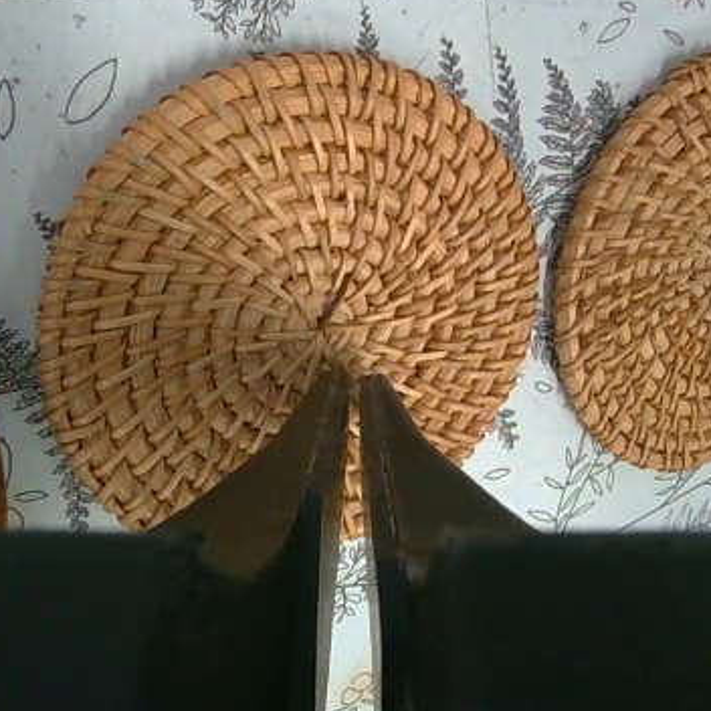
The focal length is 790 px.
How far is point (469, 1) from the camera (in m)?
0.15
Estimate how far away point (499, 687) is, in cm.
3.1
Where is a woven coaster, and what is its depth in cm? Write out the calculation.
Pixel: (308, 209)
Edges: (38, 327), (530, 224)
Size in pixels = sqrt((530 - 38)^2 + (327 - 224)^2) = 503 px
Actual size: about 9.4 cm
Depth = focal length * actual size / size in pixels = 790 * 9.4 / 503 = 14.8 cm
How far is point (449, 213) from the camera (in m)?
0.15
